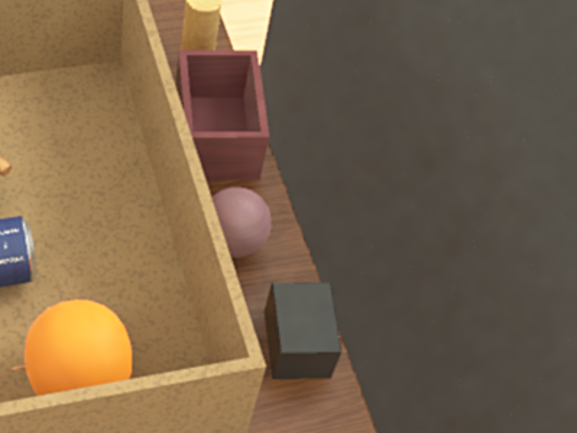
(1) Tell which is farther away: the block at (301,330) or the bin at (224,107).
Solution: bin
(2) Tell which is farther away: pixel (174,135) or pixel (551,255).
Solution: pixel (551,255)
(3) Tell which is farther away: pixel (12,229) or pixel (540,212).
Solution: pixel (540,212)
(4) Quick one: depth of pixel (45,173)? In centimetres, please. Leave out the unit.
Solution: 95.2
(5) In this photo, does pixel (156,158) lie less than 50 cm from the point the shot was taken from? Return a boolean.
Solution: False
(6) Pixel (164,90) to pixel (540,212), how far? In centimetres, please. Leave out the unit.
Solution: 41.6
